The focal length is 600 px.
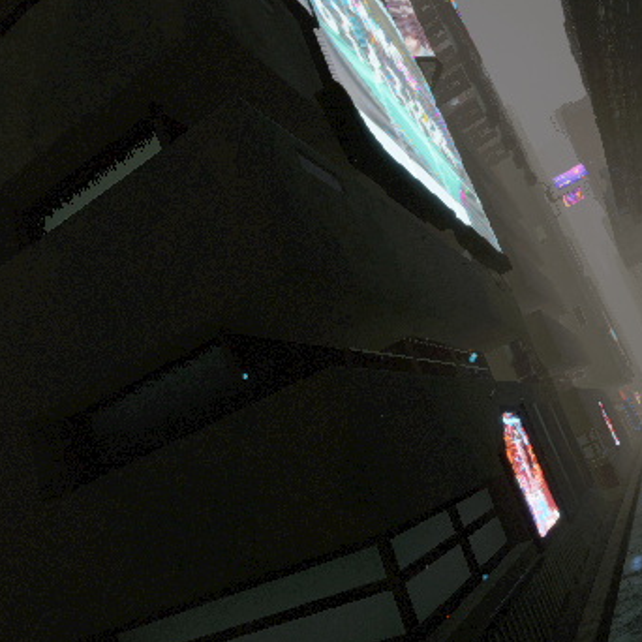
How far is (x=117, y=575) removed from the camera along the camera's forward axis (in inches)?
252

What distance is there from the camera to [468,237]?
13.1 meters

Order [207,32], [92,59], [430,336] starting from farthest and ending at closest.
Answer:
1. [430,336]
2. [92,59]
3. [207,32]

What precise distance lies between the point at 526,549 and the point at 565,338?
1846 cm

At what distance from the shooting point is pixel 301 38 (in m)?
9.38

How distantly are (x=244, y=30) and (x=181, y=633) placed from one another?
688 centimetres

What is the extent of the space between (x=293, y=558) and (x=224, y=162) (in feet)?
12.8

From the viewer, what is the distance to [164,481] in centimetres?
622

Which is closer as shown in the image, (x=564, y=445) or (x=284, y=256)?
(x=284, y=256)

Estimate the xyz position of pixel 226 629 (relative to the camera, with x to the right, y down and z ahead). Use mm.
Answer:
(-934, 3138, 6149)

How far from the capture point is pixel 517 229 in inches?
1047

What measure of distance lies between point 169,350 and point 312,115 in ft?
13.3

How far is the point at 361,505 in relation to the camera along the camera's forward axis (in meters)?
5.09

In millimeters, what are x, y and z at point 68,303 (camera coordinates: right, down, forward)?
(-2860, -195, 7241)

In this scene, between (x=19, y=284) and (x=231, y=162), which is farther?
(x=19, y=284)

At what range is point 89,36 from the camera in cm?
757

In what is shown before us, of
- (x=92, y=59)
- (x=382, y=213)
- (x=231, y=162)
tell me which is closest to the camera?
(x=231, y=162)

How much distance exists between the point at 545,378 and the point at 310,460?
15.7 metres

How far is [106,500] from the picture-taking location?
21.7 ft

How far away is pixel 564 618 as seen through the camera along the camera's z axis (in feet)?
25.0

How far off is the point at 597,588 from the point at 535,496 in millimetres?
1572

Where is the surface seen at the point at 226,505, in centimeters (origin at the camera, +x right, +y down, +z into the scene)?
(-88, 177, 580)

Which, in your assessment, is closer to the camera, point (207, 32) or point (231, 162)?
point (231, 162)
